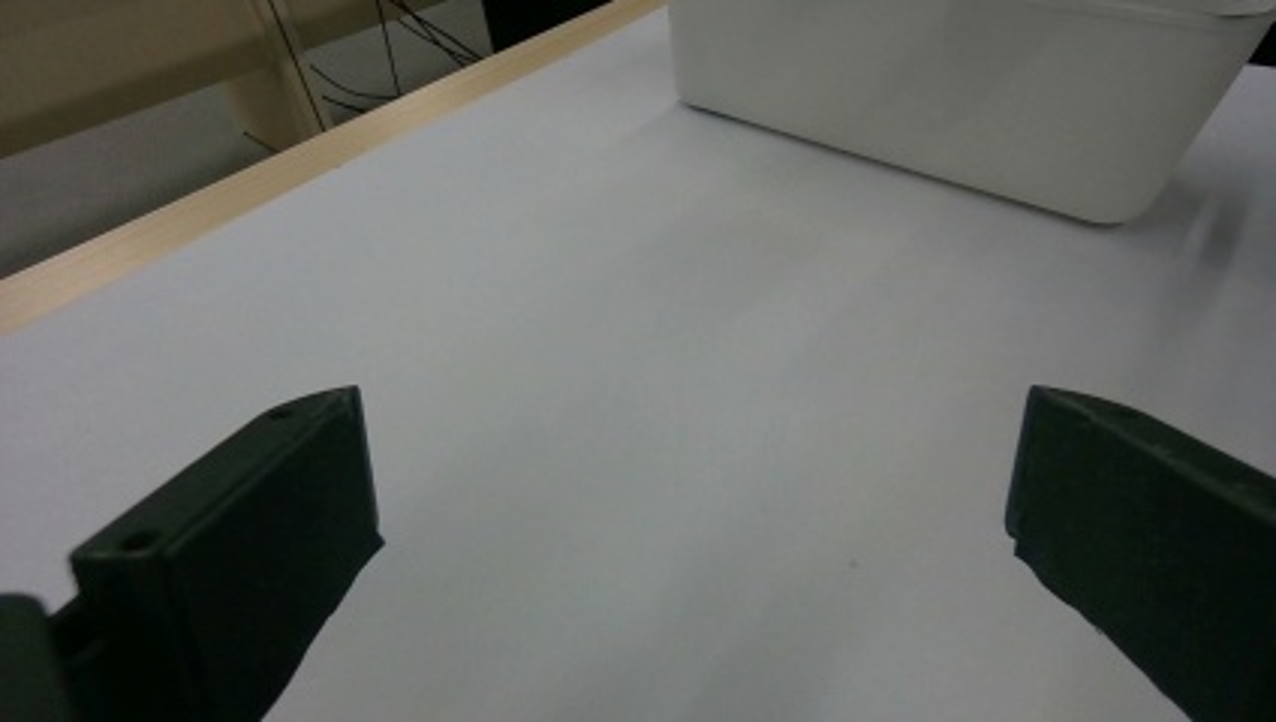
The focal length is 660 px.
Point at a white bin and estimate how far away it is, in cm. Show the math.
Pixel: (964, 91)
Edge pixels: (711, 112), (1211, 112)
Apparent size = 1211 - 711 = 500 px
True size ~ 23.9 cm
Depth = focal length * true size / apparent size = 660 * 23.9 / 500 = 31.5 cm
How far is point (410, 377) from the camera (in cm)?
26.5
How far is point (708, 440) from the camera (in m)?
0.23
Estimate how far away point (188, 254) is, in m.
0.34
